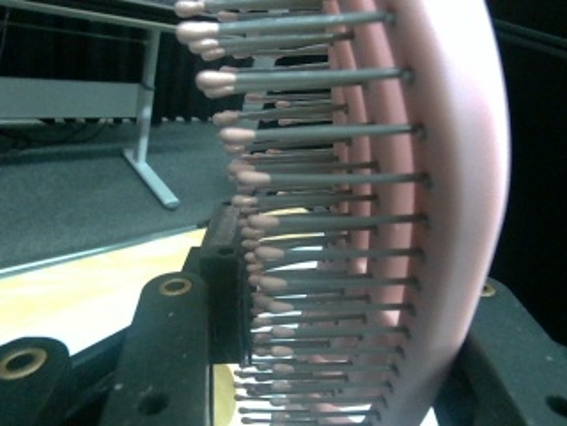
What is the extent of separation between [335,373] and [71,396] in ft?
0.16

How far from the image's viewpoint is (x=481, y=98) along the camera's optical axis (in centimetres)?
4.9

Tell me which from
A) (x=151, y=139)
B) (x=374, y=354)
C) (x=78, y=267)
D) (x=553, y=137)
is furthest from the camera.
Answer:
(x=151, y=139)

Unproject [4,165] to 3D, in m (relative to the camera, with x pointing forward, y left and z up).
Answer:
(1.472, 1.117, 0.188)

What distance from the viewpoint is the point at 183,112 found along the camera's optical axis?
2292 mm

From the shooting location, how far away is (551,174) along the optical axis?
942mm

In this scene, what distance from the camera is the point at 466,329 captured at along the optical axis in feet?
0.21

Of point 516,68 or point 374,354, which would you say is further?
point 516,68

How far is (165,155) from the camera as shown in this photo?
194.9 cm

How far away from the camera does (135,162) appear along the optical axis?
1.73 meters

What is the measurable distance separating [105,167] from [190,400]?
6.002ft

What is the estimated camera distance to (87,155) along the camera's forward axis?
172.3 centimetres

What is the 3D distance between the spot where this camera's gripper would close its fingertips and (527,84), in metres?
1.06

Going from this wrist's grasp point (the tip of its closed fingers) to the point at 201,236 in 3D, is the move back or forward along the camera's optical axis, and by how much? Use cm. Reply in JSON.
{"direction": "forward", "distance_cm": 42.6}

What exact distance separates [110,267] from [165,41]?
1.77 metres

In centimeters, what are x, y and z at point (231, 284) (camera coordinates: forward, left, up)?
(8.2, 1.1, -1.5)

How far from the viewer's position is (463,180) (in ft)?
0.17

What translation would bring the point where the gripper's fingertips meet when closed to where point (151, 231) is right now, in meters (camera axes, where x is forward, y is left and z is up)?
(1.307, 0.502, -0.063)

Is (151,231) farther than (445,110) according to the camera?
Yes

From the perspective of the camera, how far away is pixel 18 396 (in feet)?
0.16

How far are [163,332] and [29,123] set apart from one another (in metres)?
2.17

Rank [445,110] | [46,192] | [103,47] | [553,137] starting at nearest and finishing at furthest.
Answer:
1. [445,110]
2. [553,137]
3. [46,192]
4. [103,47]

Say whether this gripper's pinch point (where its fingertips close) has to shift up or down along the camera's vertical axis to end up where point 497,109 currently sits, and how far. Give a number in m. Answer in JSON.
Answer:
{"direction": "up", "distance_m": 0.020}

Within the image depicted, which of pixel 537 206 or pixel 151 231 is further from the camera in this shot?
pixel 151 231

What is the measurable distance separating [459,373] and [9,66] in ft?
5.78

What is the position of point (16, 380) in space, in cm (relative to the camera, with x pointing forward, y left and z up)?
(5.2, 3.8, -2.4)

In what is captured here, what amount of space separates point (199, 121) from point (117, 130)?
56.9 cm
